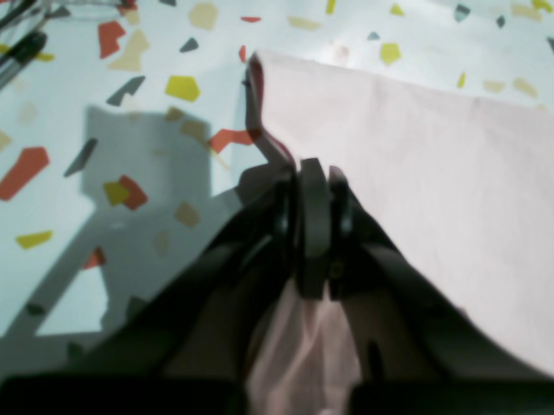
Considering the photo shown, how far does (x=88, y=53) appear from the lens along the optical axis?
123mm

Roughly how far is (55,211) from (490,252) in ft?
0.524

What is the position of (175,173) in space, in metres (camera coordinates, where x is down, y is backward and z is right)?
(-0.012, -0.116, -0.036)

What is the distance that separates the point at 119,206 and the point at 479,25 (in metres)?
0.173

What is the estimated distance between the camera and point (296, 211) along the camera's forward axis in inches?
3.64

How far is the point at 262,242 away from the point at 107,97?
0.084 metres

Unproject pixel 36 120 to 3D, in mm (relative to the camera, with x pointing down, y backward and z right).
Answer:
(-30, -117, -82)

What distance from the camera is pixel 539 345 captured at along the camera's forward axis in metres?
0.112

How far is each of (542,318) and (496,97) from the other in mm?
96

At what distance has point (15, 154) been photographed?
0.114 meters

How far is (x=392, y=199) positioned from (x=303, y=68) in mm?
63

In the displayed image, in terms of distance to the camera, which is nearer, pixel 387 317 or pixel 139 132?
pixel 387 317

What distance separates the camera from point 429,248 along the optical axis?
0.381ft

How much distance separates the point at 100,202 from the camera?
4.43 inches

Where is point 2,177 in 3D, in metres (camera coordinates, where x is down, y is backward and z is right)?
(-0.010, -0.112, -0.090)

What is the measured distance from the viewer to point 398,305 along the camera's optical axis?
0.061 meters

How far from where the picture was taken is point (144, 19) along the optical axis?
127 mm

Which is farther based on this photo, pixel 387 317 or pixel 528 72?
pixel 528 72

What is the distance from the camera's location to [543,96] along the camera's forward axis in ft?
0.438

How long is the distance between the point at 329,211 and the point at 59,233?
89 mm
